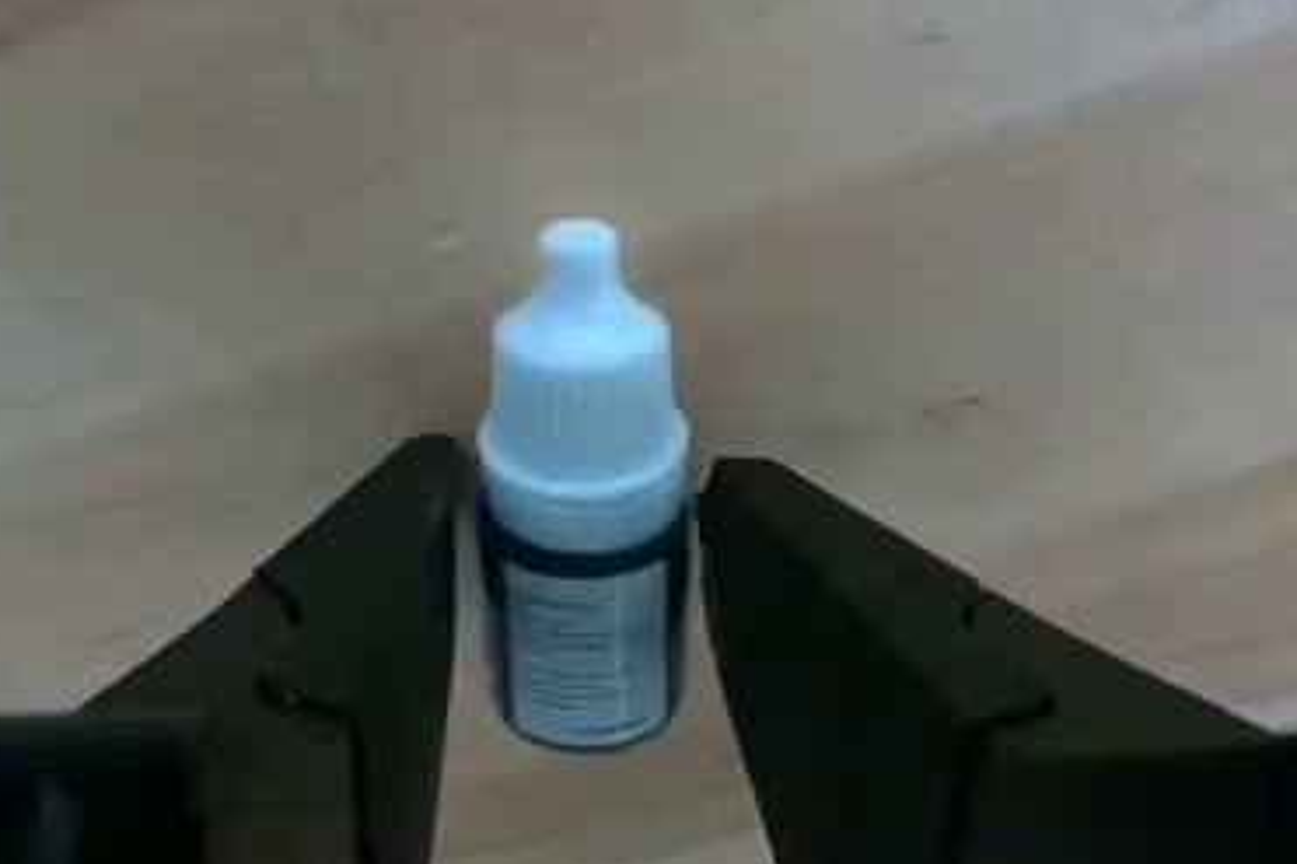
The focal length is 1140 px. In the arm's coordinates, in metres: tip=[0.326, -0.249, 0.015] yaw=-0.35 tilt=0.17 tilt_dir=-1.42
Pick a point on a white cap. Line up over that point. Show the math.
White cap: pixel (578, 369)
Spot straight below the gripper: (590, 491)
Offset right in the picture ≈ -0.003 m
Offset up in the picture ≈ 0.021 m
Picture right, in the arm's axes = (cos(yaw), sin(yaw)) = (cos(-0.35), sin(-0.35)) = (0.939, -0.343)
Picture up, in the arm's axes = (-sin(yaw), cos(yaw)) = (0.343, 0.939)
Move = offset right × picture right + offset up × picture up = -0.003 × (0.939, -0.343) + 0.021 × (0.343, 0.939) = (0.004, 0.021) m
Goal = tip + move = (0.326, -0.249) + (0.004, 0.021) = (0.330, -0.228) m
Distance to move = √(0.004² + 0.021²) = 0.021 m
Lined up before moving (within 0.02 m)? 0.021 ≥ 0.02, so no
